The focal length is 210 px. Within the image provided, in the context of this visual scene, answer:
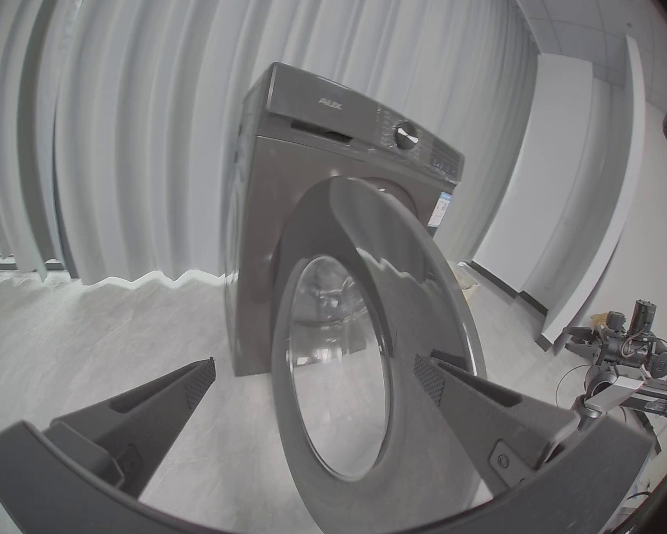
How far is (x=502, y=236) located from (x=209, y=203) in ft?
9.288

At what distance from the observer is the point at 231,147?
0.677 meters

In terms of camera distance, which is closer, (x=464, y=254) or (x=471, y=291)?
(x=471, y=291)

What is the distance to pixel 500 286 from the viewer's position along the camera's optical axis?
219.3 cm

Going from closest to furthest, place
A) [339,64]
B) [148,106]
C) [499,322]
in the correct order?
[148,106]
[339,64]
[499,322]

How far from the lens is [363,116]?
1.109ft

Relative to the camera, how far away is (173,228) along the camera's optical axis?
0.747 meters

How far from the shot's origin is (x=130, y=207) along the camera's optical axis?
60.6 cm

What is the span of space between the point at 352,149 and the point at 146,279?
3.546 ft

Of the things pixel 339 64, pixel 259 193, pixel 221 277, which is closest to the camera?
pixel 259 193

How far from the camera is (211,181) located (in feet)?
2.365

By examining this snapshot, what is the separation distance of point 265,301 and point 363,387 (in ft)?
1.807

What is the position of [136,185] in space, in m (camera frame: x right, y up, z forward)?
(-0.761, 0.312, 0.580)

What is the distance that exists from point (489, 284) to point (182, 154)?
2.972 meters

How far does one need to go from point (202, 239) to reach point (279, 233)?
0.662 m

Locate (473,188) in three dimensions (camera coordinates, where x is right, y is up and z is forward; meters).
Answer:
(1.262, 0.677, 1.648)

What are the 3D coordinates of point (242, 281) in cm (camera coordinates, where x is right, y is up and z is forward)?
(-19.2, -3.2, 42.3)

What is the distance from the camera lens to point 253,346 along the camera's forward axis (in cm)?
55.6

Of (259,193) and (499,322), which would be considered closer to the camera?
(259,193)

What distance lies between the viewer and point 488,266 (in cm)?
230.7

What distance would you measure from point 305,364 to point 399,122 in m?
0.806

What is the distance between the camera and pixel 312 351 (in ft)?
2.395
